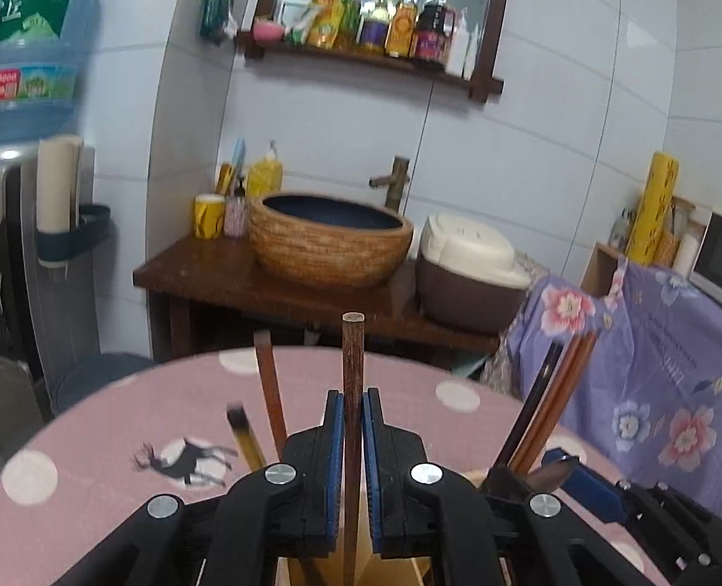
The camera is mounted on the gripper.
### From where the camera is, is the point at (136, 424) the more distant one compared to the point at (317, 149)?
no

### Which of the point at (269, 346) and the point at (152, 9) is the camera farther from? Tell me briefly.
The more distant is the point at (152, 9).

### Where along the depth axis is the point at (218, 470), counting from the camera? Tell me briefly.
Around 33.9 cm.

### dist the point at (269, 346) to the point at (218, 470)? Tell me briefly.
27.2 cm or so.

### How far into the scene is the point at (334, 115), counting from the camera? Tell me briefly.
It's 101.8 cm away.

### Does the point at (426, 172) fall at a range of less than 50 cm from the camera?
no

